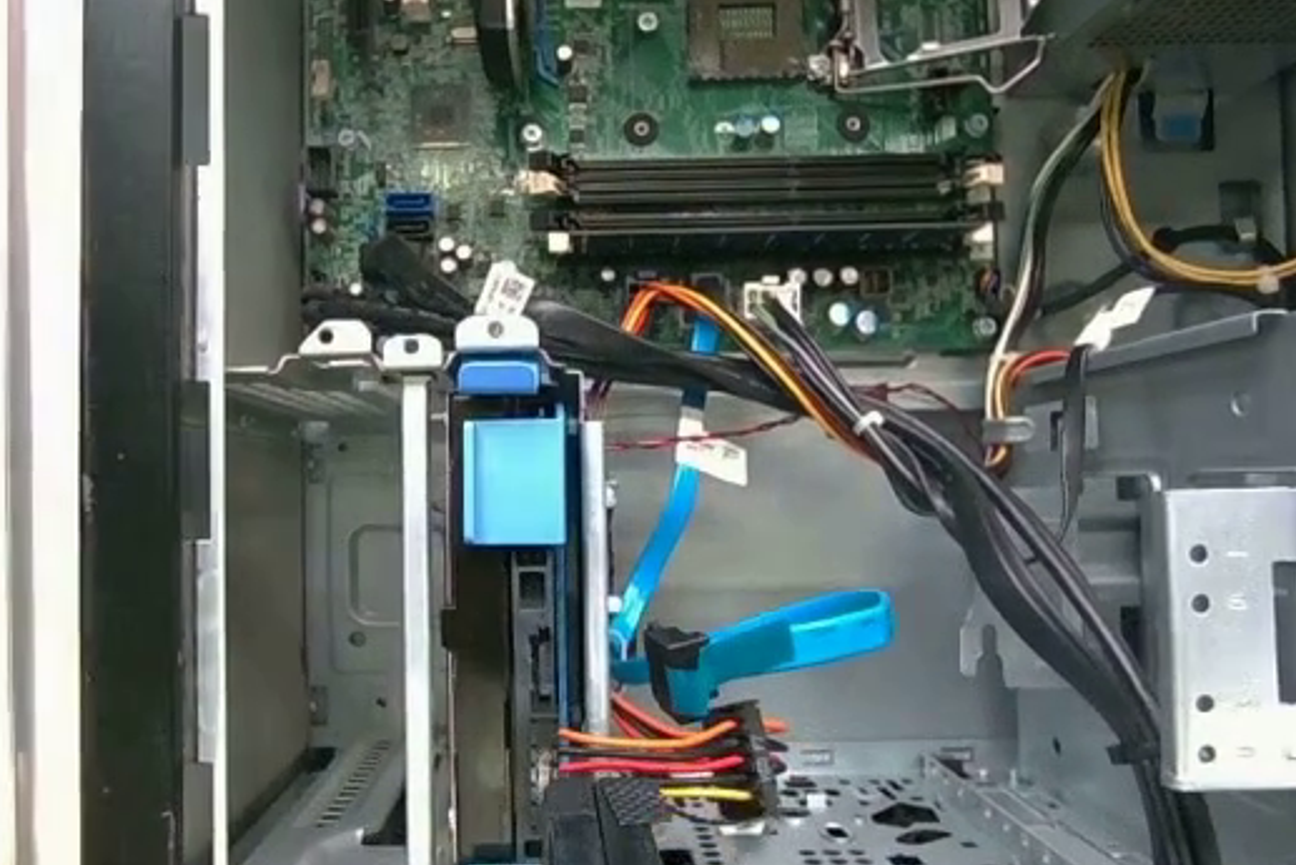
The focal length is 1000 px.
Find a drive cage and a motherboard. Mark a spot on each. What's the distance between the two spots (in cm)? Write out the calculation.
Drive cage: at (419, 608), depth ≈ 21.0 cm
Motherboard: at (740, 56), depth ≈ 35.1 cm
Offset in the image plane ≈ 19.7 cm
Depth offset = 35.1 - 21.0 = 14.1 cm
Distance = √(offset in the image plane² + depth offset²) = √(19.7² + 14.1²) = 24.2 cm
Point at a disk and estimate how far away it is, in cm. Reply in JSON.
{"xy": [502, 660], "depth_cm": 21.2}
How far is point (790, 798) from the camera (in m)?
0.33
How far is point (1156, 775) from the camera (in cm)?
22.1
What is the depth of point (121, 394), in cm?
19.5
